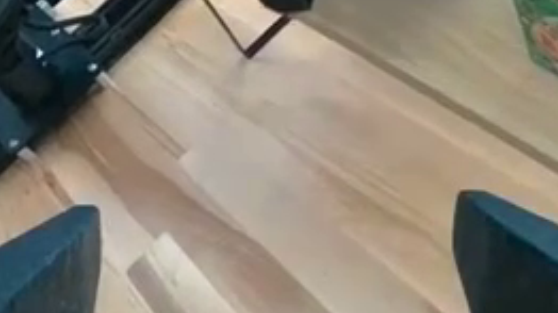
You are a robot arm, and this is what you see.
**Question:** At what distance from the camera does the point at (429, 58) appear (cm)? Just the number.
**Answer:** 31.9

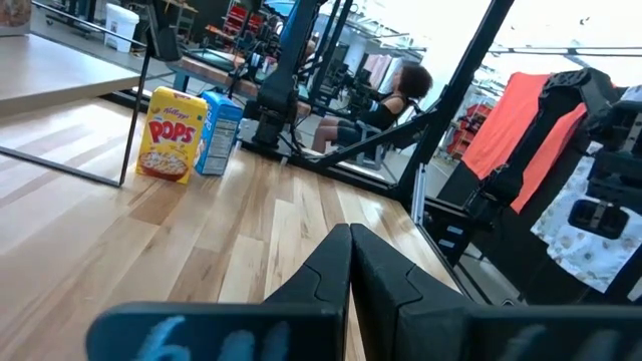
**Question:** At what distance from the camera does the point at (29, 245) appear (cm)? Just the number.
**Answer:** 28.9

